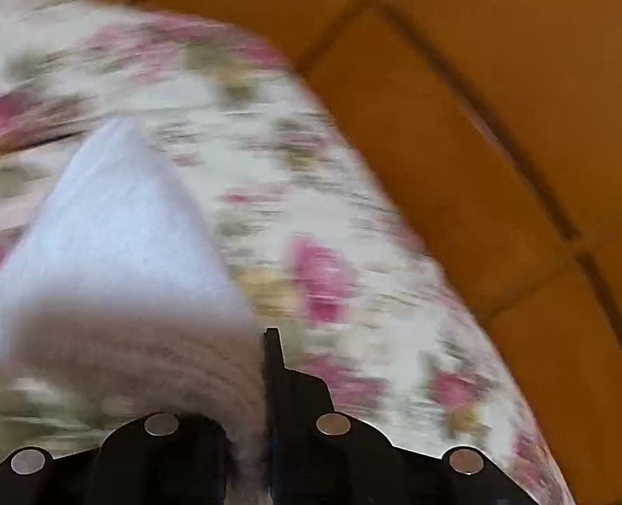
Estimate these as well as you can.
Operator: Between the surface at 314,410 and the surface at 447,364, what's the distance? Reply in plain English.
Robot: Around 26.5cm, point to point.
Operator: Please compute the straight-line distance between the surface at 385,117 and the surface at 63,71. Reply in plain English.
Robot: It's about 38.6cm.
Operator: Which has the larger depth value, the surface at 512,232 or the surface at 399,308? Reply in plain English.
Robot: It's the surface at 512,232.
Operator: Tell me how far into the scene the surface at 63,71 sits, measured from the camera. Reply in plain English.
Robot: Roughly 20.1cm.
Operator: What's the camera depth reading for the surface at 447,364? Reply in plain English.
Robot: 32.3cm.
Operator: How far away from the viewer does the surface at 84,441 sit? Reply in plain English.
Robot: Estimated at 13.8cm.
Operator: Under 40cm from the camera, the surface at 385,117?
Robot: no
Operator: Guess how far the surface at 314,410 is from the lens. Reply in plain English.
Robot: The camera is 8.7cm from the surface at 314,410.
